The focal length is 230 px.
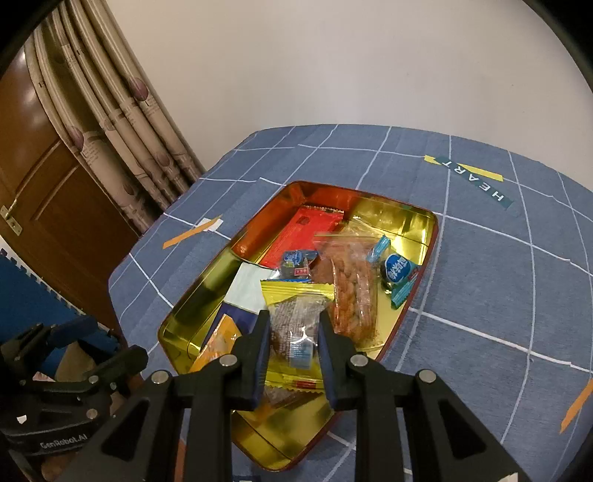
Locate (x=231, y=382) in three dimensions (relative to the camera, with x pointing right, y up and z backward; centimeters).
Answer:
(-2.1, -4.4, -6.9)

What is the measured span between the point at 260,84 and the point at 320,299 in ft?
1.93

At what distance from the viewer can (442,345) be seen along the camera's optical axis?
147 mm

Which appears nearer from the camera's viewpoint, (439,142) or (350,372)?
(350,372)

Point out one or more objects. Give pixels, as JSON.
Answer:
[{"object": "crinkly yellow-edged clear packet", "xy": [297, 326]}]

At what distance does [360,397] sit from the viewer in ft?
0.20

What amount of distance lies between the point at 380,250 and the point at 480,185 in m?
0.21

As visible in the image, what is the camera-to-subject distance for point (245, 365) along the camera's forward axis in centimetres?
7.6

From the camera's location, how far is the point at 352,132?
40.9 cm

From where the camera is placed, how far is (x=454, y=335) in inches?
5.77

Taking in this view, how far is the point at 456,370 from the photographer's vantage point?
0.13 m

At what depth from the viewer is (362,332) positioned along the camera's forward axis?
16.1 cm

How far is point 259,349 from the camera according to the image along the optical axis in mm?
84

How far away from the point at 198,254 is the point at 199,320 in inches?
4.64

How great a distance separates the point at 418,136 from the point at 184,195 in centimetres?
51.8

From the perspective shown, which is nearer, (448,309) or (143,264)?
(448,309)

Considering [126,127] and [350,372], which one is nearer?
[350,372]

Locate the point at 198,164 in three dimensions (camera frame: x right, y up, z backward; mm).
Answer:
(-455, 446, -976)
